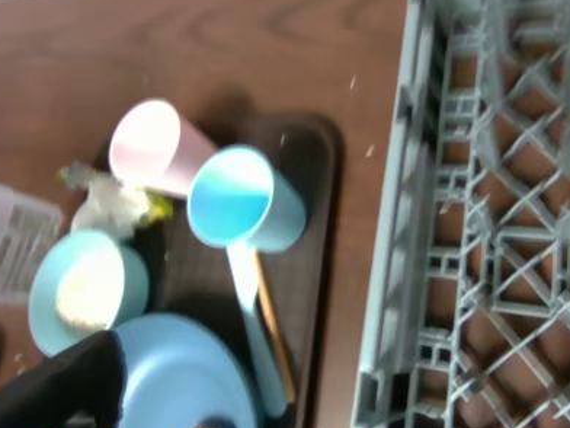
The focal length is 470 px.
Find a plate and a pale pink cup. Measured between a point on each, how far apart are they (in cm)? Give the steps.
Plate: at (186, 386), depth ≈ 42.2 cm
Pale pink cup: at (149, 152), depth ≈ 43.3 cm
Gap in the image plane ≈ 21.4 cm
Depth gap = 43.3 − 42.2 = 1.1 cm
Total distance = √(gap in the image plane² + depth gap²) = √(21.4² + 1.1²) = 21.4 cm
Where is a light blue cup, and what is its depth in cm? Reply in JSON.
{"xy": [83, 242], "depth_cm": 46.6}
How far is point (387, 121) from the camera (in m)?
0.429
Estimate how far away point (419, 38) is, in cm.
33.9
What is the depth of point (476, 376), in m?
0.333
